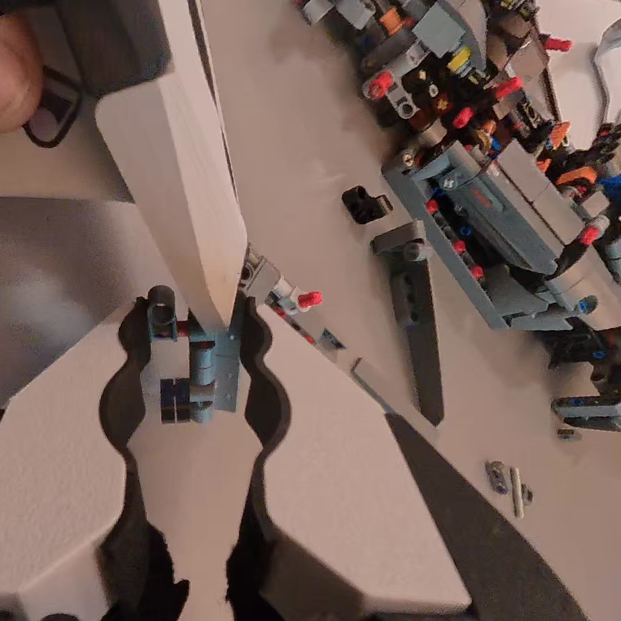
Of pixel (269, 18) and pixel (440, 143), which one is farther from the camera? Pixel (440, 143)
quick q: pixel (416, 13) farther from cam than pixel (487, 248)? (yes/no) No
distance camera pixel (365, 253)
Answer in centimeters. Approx. 23.6 cm
Let me know the depth of pixel (258, 551). Answer in centimeters. Approx. 7.1 cm
